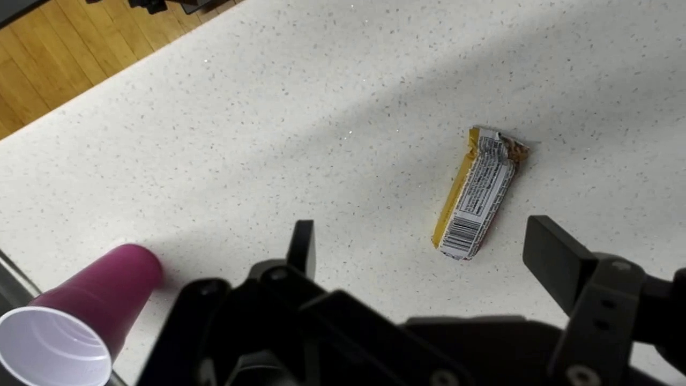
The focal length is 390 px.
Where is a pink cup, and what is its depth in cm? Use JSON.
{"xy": [62, 334], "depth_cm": 35.5}
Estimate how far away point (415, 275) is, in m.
0.405
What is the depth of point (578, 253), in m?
0.122
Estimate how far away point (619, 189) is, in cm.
36.0
